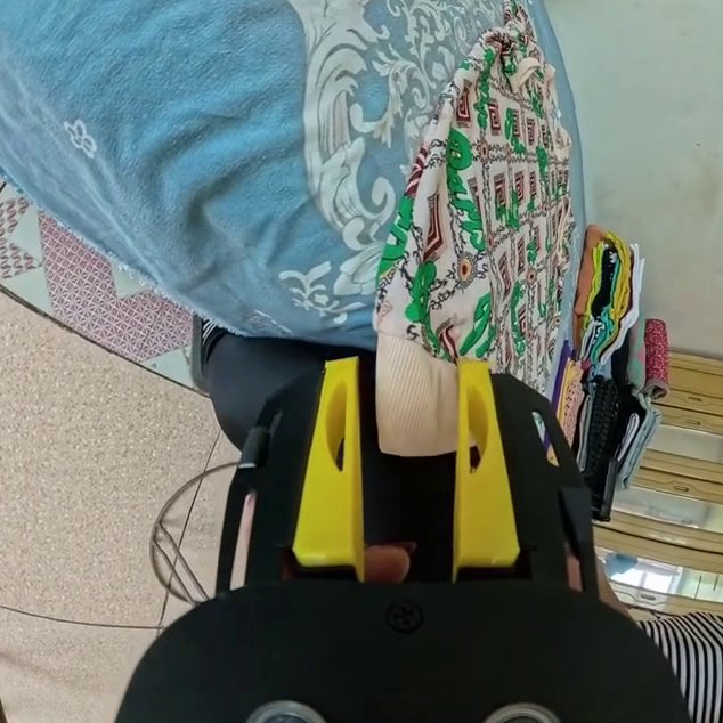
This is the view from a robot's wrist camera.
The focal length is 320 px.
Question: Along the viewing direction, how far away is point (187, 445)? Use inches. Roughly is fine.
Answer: Around 30 in.

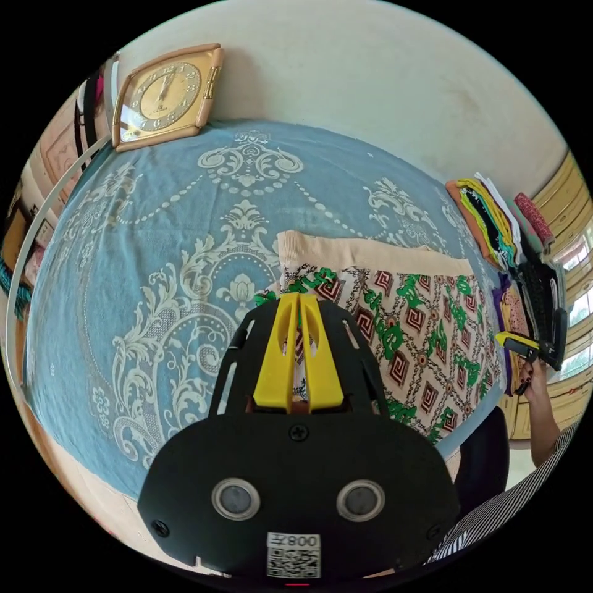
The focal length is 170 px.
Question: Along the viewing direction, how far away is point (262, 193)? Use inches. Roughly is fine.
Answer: Around 13 in.

